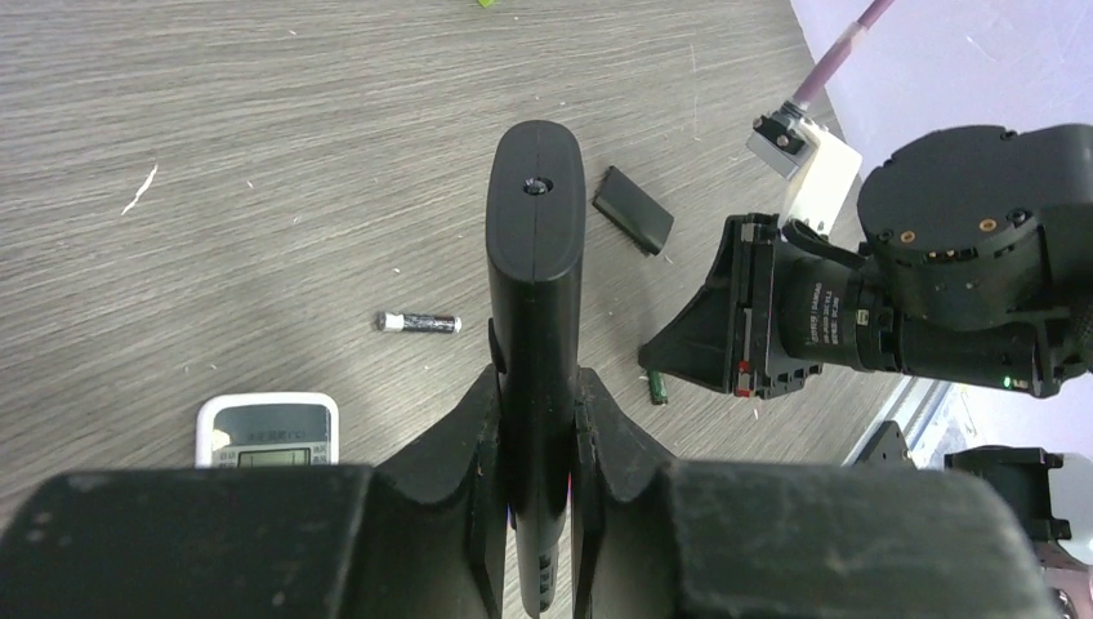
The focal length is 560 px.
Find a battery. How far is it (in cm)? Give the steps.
Pixel: (415, 323)
Edges: (376, 321), (460, 323)
Size in the image = √((460 - 376)² + (323 - 321)²) = 84 px
Actual size ≈ 4.4 cm
Distance = focal length × actual size / size in the image = 560 × 4.4 / 84 = 29.3 cm
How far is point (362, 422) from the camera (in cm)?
26.6
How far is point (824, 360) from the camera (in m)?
0.287
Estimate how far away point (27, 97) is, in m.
0.217
